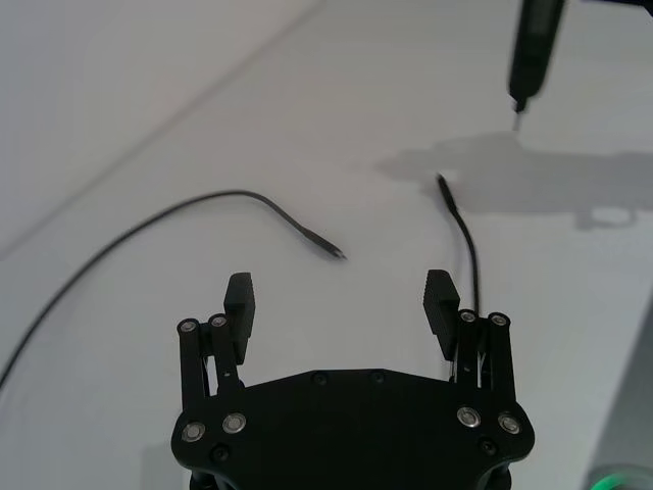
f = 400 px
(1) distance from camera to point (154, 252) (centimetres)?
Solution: 33.9 centimeters or so.
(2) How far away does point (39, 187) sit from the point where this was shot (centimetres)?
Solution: Approximately 40.8 centimeters.
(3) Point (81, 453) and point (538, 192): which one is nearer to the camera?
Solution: It looks like point (81, 453) is nearer.
